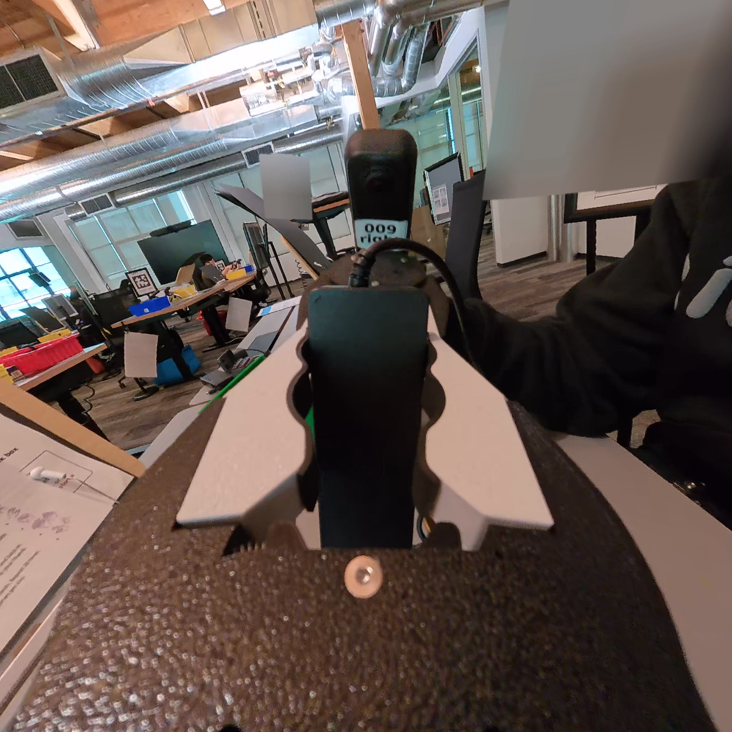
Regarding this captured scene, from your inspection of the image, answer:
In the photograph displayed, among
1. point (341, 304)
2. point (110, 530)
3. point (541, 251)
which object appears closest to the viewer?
point (110, 530)

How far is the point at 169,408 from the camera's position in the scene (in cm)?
276.2

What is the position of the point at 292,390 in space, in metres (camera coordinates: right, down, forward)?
(-0.023, 0.008, 0.097)

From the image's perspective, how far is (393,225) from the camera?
229 mm

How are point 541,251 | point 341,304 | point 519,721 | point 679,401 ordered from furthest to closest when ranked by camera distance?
1. point 541,251
2. point 679,401
3. point 341,304
4. point 519,721

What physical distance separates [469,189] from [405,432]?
1389 millimetres

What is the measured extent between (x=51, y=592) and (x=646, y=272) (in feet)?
2.011

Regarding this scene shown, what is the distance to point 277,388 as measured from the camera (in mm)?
97

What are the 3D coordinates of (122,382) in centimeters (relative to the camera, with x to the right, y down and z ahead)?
(-311.9, 20.4, 392.8)

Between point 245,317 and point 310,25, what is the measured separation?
2994mm

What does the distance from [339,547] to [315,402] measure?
0.073 metres

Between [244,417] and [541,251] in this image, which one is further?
[541,251]

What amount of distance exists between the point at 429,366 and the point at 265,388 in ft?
0.188

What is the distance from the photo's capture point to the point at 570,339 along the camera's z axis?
376mm

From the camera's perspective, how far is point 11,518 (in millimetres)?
257

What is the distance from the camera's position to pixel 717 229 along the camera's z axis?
10.60 inches

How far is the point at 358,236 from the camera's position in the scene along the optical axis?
24.3cm

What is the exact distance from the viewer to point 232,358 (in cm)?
86.6

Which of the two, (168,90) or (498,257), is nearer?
(168,90)

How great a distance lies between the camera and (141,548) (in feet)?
0.187

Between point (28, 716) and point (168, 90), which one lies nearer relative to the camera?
point (28, 716)

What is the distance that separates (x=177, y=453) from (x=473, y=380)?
87 mm

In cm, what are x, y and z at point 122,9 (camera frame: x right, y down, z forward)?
(-229.3, -334.9, 288.4)
